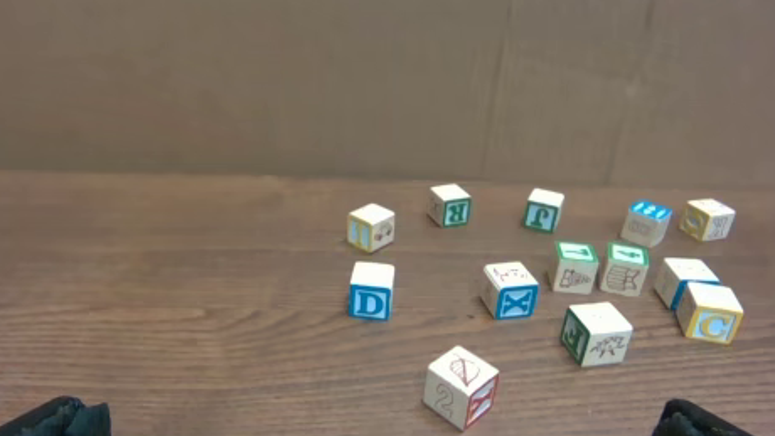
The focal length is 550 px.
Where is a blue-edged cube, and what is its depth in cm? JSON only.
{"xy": [371, 275], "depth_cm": 39.9}
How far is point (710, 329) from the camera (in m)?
0.386
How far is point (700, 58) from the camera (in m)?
0.571
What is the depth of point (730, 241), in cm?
52.2
